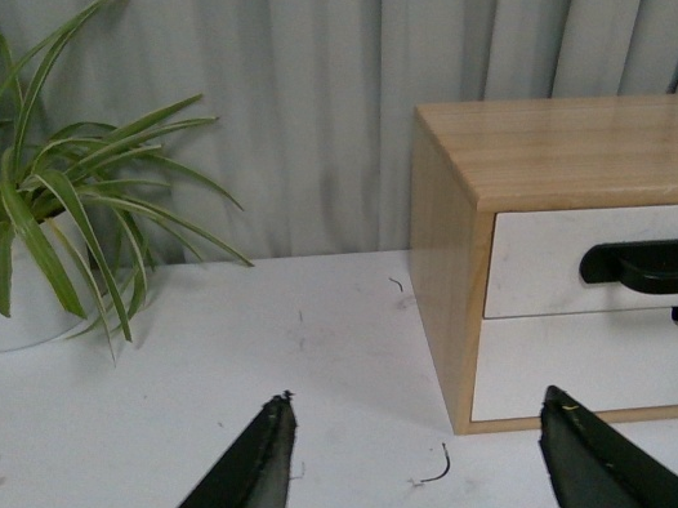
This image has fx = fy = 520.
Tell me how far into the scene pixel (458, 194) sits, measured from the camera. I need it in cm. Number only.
35.7
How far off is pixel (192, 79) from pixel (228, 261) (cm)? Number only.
23.1
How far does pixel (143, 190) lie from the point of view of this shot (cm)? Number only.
61.6
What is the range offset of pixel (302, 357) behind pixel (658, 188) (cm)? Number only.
19.7
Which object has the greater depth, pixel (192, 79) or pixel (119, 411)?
pixel (192, 79)
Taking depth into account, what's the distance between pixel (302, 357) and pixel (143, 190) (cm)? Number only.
28.3
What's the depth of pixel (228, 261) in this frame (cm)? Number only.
68.5
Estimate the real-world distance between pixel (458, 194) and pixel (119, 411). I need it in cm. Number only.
34.7
